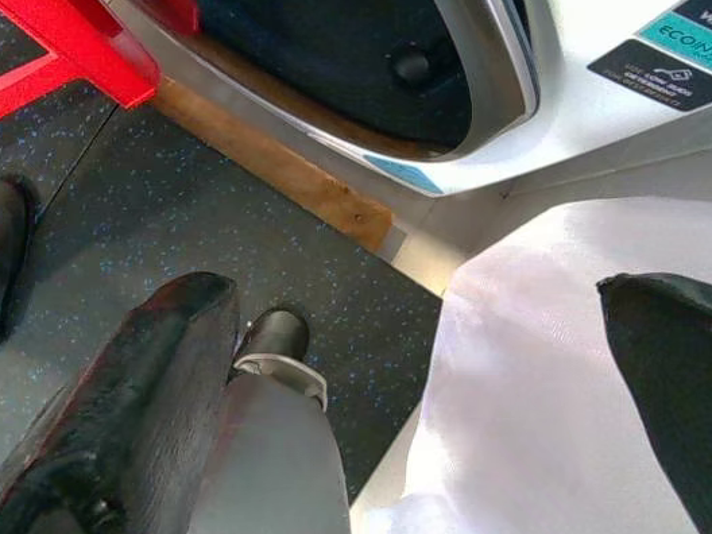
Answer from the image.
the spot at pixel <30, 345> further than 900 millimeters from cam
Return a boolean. False
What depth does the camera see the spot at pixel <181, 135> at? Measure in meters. 0.633 meters
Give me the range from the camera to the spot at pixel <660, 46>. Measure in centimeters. 21.7 centimeters
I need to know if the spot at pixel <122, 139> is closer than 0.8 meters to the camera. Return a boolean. True
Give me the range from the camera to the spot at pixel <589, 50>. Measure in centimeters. 23.8 centimeters
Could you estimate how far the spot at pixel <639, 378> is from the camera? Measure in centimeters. 9.6 centimeters
